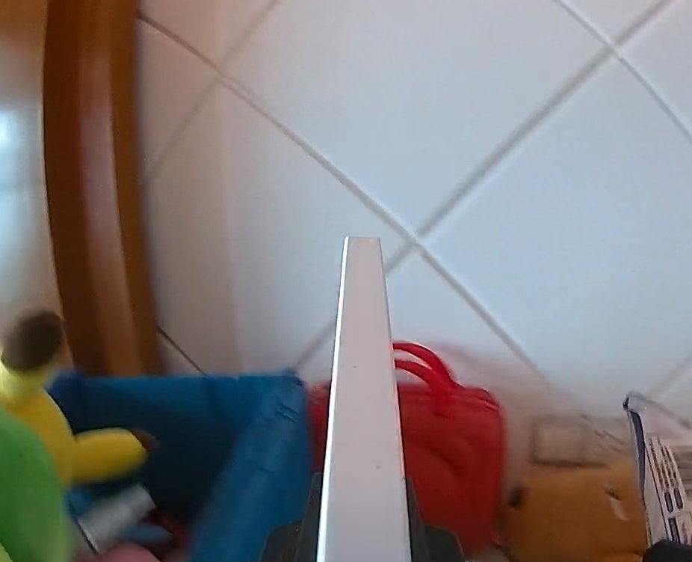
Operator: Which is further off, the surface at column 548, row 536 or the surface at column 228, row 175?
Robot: the surface at column 228, row 175
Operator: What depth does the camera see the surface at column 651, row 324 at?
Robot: Roughly 568 millimeters from the viewpoint.
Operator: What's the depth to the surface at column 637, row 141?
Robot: 529 millimeters from the camera.
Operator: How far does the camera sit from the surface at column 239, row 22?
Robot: Depth: 624 millimeters.
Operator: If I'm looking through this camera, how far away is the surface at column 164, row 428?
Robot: Looks like 557 millimeters.
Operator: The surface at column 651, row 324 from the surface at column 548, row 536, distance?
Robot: Around 341 millimeters.
